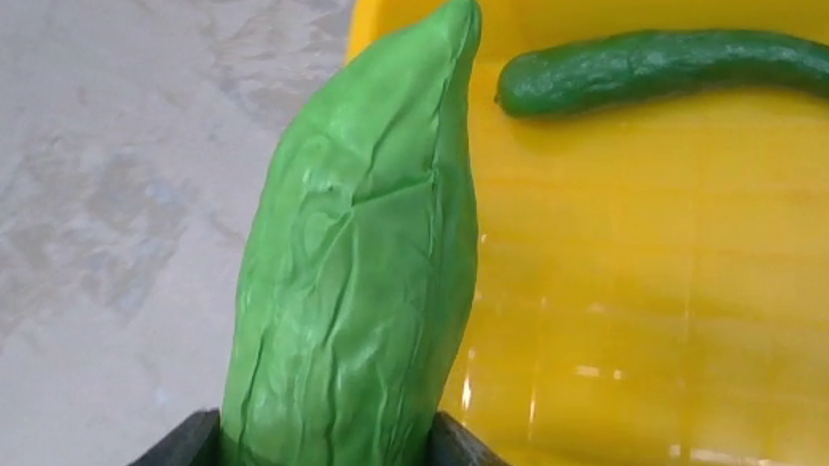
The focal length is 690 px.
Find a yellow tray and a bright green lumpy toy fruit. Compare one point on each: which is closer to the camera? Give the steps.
Yellow tray: pixel (686, 375), depth ≈ 25.7 cm
Bright green lumpy toy fruit: pixel (357, 276), depth ≈ 11.8 cm
Depths: 11.8 < 25.7
Closer: bright green lumpy toy fruit
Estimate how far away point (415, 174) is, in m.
0.12
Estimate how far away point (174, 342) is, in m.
0.35
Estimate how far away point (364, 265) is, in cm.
11.8
